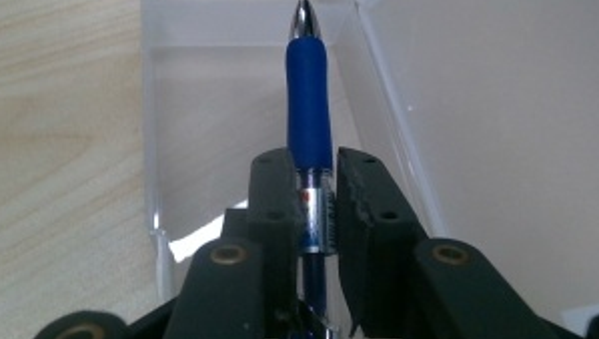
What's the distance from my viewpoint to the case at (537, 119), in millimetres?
It's roughly 121 mm from the lens.
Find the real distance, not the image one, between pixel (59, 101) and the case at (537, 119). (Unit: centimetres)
I'd say 14.0 cm.
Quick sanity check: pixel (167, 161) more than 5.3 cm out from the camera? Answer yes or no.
yes
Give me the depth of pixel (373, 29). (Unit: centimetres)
Roughly 15.0 cm.
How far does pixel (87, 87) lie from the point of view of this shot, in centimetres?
Looks like 13.5 cm.
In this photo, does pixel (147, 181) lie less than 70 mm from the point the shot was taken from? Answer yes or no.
no
